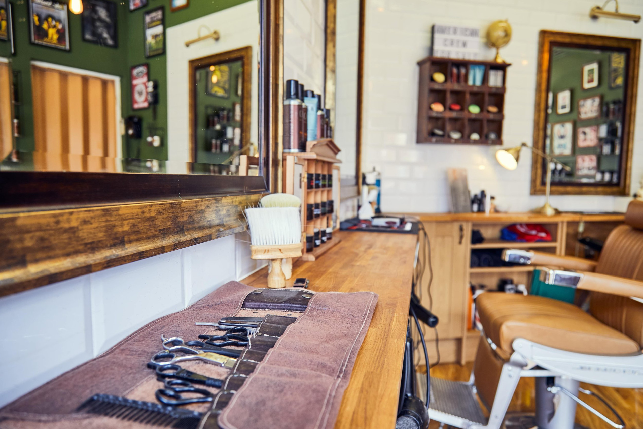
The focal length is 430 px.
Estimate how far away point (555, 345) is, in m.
1.279
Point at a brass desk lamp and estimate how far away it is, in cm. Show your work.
Position in the image: (513, 163)
Endpoints: (511, 148), (559, 211)
Apparent span = √((559 - 511)² + (211 - 148)²) = 79 px
Physical span ≈ 41.2 cm
Depth = focal length × physical span / apparent span = 430 × 41.2 / 79 = 224.3 cm
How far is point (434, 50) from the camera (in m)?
2.363
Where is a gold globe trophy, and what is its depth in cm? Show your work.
Position in the image: (499, 37)
Endpoints: (496, 62), (501, 19)
Apparent span = √((501 - 496)² + (62 - 19)²) = 43 px
Physical span ≈ 23.5 cm
Depth = focal length × physical span / apparent span = 430 × 23.5 / 43 = 235.0 cm
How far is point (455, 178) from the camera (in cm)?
247.9
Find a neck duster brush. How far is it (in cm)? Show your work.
Position in the image: (276, 234)
Endpoints: (275, 193), (277, 287)
Apparent span = √((277 - 275)² + (287 - 193)²) = 94 px
Physical span ≈ 18.7 cm
Depth = focal length × physical span / apparent span = 430 × 18.7 / 94 = 85.5 cm
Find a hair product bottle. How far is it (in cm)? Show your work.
Position in the image: (292, 117)
Endpoints: (292, 79), (292, 151)
Apparent span = 151 - 79 = 72 px
Physical span ≈ 19.0 cm
Depth = focal length × physical span / apparent span = 430 × 19.0 / 72 = 113.5 cm
